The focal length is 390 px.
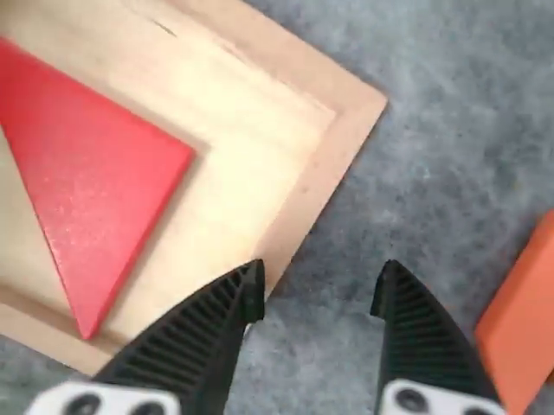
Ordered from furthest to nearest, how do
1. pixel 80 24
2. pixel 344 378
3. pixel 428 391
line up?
pixel 344 378 > pixel 80 24 > pixel 428 391

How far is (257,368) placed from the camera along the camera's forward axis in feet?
0.438

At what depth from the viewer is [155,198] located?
4.73 inches

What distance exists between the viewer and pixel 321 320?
132 millimetres

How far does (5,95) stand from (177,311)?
0.274 feet

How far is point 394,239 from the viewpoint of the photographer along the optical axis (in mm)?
128

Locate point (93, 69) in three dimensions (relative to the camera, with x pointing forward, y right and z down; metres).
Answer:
(0.117, -0.057, -0.041)

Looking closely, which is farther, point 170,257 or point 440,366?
point 170,257

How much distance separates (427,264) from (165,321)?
8.4 cm

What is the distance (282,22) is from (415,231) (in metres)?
0.077

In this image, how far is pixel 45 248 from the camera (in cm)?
12.5

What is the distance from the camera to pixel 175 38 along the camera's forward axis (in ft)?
0.379

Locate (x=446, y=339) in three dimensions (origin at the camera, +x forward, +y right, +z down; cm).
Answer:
(8.8, 3.6, 3.0)

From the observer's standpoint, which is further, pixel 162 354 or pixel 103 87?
pixel 103 87

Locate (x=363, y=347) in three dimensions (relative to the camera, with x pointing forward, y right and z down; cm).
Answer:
(13.4, 2.6, 4.8)

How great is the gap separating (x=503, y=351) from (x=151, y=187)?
0.405 feet

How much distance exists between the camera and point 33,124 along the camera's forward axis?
116mm

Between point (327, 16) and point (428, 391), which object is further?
point (327, 16)

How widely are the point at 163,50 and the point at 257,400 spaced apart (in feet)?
0.389

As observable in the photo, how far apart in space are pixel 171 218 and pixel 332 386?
80mm

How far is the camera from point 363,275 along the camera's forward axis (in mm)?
130

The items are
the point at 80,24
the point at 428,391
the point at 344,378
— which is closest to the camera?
the point at 428,391

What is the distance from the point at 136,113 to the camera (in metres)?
0.119
